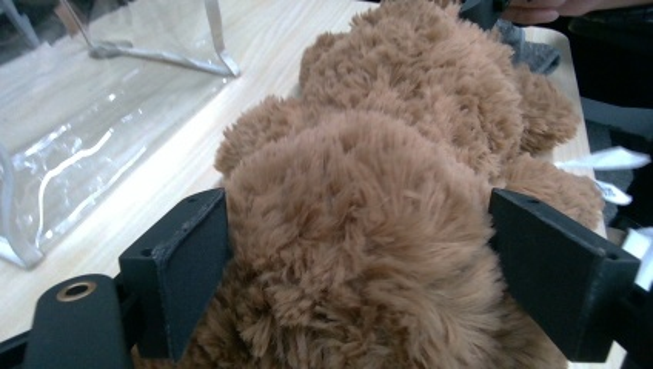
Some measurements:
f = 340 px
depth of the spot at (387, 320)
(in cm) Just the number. 6.7
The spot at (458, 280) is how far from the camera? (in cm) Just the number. 7.6
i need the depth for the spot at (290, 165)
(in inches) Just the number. 3.5
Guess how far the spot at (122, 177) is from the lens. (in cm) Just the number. 26.2
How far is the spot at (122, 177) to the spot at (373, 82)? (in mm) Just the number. 219
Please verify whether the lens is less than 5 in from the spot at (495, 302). yep
